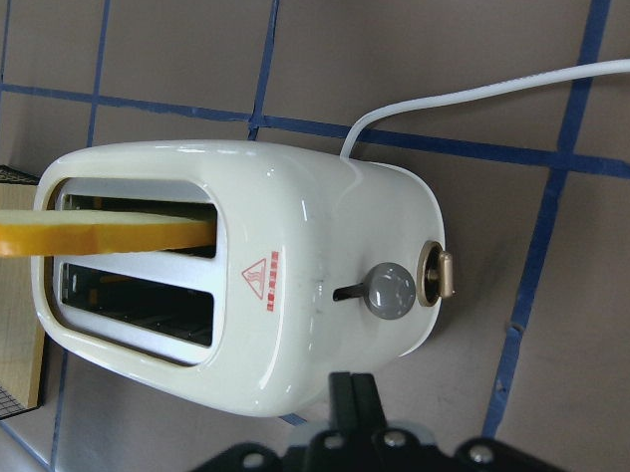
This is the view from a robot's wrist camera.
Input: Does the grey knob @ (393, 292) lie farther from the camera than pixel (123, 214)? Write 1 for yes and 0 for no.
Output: 0
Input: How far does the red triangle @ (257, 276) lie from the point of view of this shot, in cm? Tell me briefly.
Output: The red triangle @ (257, 276) has a depth from the camera of 19.4 centimeters.
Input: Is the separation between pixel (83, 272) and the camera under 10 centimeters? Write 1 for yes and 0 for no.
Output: 0
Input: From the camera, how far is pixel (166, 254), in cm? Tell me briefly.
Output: The z-distance from the camera to pixel (166, 254) is 23.2 centimeters.
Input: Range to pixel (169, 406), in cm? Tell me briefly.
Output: Pixel (169, 406) sits 47.0 centimeters from the camera.
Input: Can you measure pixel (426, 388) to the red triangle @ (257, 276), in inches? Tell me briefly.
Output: Pixel (426, 388) and the red triangle @ (257, 276) are 7.4 inches apart.
